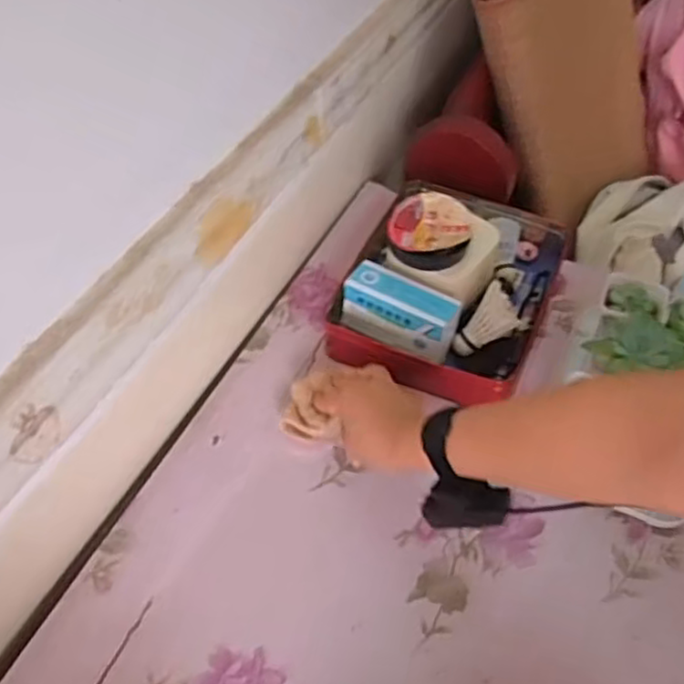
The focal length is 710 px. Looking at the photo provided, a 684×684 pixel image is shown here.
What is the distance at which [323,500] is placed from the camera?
2.253 ft

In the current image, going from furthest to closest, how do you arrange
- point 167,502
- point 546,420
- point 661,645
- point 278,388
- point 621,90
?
point 621,90 > point 278,388 > point 167,502 > point 661,645 > point 546,420

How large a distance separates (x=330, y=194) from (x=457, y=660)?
2.063ft

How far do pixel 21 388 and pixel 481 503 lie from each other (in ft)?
1.111

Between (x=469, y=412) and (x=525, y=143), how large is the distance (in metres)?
0.618

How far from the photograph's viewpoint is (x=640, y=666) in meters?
0.576

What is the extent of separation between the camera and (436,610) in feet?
2.022

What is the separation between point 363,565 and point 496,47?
0.657 metres

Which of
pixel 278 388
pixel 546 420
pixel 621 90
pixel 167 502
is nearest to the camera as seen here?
pixel 546 420

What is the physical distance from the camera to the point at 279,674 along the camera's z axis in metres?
0.598

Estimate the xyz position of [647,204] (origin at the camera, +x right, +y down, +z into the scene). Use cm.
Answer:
(49.0, -22.1, 108.0)

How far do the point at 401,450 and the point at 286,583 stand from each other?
15.9 centimetres

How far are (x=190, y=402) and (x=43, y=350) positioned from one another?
20.8 centimetres

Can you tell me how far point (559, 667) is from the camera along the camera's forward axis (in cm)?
58.1

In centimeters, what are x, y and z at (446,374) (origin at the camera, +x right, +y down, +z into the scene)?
(10.7, 3.3, 71.1)

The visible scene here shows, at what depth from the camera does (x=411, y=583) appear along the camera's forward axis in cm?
63.3

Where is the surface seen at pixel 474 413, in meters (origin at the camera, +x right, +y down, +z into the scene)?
(0.100, 0.053, 0.522)

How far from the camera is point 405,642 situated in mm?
605

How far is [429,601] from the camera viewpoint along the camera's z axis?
24.44 inches

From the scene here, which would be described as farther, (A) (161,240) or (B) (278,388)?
(B) (278,388)

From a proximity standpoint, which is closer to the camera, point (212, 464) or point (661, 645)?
point (661, 645)

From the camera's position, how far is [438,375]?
2.345 ft
